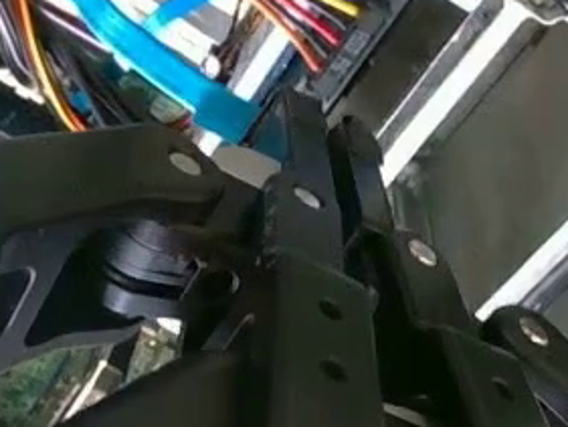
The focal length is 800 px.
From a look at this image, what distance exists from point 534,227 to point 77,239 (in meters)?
0.153

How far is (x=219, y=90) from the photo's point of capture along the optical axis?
0.549ft

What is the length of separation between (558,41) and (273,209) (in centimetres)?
21.2

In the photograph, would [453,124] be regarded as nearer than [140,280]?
No

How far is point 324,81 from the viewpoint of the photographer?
18.6 cm

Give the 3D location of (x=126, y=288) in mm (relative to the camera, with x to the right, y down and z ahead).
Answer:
(-22, 10, 111)

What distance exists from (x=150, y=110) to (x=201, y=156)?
177 mm

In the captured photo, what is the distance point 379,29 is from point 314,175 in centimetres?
6.1

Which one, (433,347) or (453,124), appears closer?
(433,347)

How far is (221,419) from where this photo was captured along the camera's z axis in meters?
0.082

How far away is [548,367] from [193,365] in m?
0.055

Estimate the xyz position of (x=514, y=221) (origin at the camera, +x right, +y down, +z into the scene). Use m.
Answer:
(0.070, 0.002, 0.247)

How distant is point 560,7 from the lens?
171 mm

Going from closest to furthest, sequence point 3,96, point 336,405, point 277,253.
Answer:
point 336,405
point 277,253
point 3,96

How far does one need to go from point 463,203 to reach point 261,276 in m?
0.210

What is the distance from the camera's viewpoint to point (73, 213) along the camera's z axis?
9.5 centimetres

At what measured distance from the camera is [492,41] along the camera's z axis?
0.577 feet

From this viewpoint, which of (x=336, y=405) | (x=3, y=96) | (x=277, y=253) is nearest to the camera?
(x=336, y=405)

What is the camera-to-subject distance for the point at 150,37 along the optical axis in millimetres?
169

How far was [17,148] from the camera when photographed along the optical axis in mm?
99

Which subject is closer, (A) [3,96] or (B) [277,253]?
(B) [277,253]

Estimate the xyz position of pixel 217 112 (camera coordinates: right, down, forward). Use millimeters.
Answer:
(-14, -21, 166)

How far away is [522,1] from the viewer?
17.3 cm
